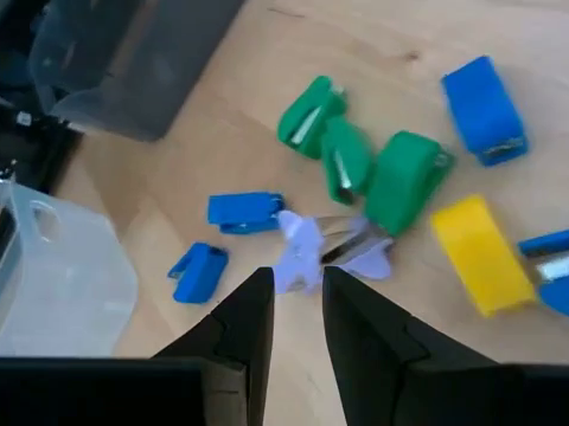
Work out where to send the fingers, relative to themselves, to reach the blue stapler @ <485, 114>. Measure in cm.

Move the gripper 6.7 cm right, 4.4 cm up and 3.8 cm forward.

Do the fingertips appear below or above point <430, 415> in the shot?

In the shot, the fingertips are above point <430, 415>.

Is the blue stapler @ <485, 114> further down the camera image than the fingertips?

No.

